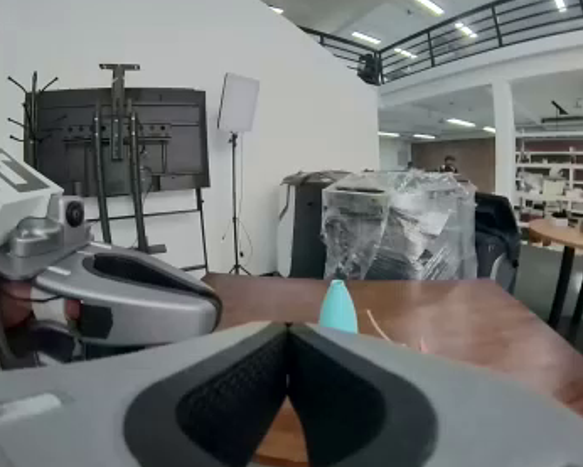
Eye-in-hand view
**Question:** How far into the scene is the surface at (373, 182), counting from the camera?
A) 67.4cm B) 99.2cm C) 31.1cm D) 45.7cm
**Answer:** B)

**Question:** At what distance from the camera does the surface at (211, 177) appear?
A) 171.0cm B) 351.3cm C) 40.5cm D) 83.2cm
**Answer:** A)

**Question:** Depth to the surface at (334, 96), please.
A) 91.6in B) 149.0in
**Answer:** A)

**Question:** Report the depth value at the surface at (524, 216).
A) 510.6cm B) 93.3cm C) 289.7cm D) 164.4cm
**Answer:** C)

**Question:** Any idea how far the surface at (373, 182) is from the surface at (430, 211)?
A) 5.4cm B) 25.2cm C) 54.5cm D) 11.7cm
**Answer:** B)

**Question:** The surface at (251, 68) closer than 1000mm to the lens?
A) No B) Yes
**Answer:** A)

